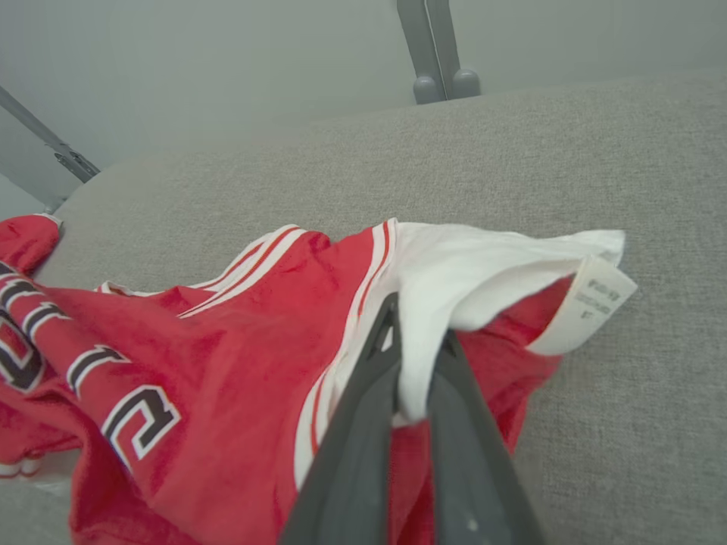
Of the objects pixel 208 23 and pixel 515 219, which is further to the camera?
pixel 208 23

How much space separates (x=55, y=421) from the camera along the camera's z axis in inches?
6.21

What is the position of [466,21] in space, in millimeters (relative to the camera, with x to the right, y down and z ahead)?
(142, -348, 496)

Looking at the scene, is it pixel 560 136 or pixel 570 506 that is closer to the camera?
pixel 570 506

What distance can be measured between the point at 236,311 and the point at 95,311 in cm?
6.1

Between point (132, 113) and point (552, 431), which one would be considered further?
point (132, 113)

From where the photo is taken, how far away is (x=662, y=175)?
0.611 feet

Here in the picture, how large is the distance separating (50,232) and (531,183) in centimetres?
47.7

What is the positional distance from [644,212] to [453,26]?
458 mm

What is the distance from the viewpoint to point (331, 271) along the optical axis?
8.50 inches

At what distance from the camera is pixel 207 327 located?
17.4cm

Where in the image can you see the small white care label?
(594,303)

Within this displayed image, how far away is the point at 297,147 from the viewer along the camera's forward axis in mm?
347

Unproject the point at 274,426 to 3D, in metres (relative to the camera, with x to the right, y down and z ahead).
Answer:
(-0.033, 0.057, 0.141)

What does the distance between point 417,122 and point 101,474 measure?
0.299 metres

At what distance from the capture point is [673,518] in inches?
4.47

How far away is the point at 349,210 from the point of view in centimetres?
26.1

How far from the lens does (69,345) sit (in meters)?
0.158
